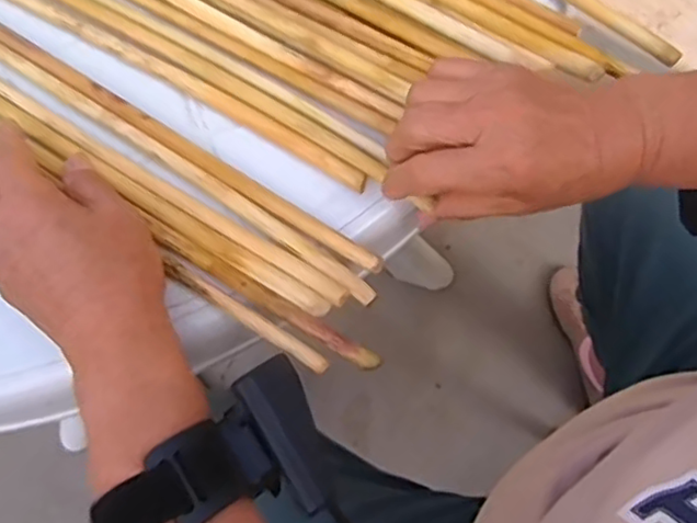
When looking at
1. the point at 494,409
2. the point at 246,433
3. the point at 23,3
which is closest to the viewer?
the point at 246,433

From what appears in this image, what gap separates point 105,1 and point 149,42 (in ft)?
0.14

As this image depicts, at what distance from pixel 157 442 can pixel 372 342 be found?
0.74 metres

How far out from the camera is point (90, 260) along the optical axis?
0.31m

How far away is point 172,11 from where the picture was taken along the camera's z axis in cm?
41.0

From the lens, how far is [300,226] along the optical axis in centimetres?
36.3

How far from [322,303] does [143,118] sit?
5.94 inches

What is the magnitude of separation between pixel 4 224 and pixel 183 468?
5.49 inches

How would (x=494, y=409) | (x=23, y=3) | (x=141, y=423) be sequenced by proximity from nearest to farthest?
(x=141, y=423)
(x=23, y=3)
(x=494, y=409)

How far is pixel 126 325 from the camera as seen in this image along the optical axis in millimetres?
306

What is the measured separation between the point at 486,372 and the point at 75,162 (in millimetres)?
797

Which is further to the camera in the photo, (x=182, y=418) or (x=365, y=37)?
(x=365, y=37)

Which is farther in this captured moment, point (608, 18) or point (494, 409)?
point (494, 409)

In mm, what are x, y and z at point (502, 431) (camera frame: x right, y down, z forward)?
(225, 242, 1009)

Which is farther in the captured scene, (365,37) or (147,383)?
(365,37)

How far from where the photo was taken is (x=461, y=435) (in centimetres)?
101.0

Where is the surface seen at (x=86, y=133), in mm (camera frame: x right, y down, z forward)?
(-151, -75, 388)

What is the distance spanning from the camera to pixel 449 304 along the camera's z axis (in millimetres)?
1063

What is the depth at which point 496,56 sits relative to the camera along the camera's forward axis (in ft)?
1.26

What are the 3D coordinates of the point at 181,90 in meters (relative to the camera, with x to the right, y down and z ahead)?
(-0.100, -0.103, 0.398)

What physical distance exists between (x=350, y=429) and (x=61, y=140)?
2.452ft

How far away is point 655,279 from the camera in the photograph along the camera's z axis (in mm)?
555

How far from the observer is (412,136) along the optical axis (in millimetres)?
324
